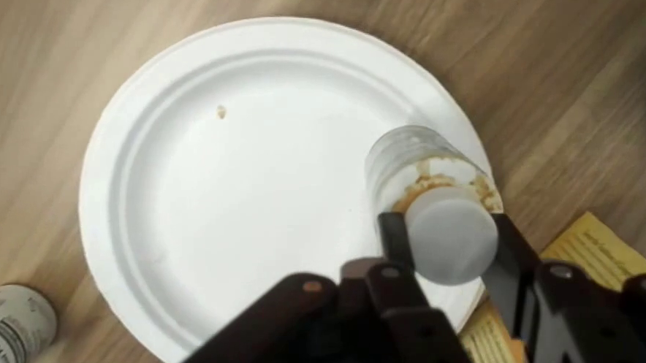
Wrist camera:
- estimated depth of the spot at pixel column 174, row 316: 30.8 centimeters
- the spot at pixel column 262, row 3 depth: 27.0 centimeters
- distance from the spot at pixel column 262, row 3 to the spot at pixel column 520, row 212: 17.8 centimeters
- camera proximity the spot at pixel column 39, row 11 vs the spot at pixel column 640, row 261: the spot at pixel column 640, row 261
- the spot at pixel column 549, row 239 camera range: 29.6 centimeters
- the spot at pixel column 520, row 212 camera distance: 29.3 centimeters
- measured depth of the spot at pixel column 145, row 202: 29.6 centimeters
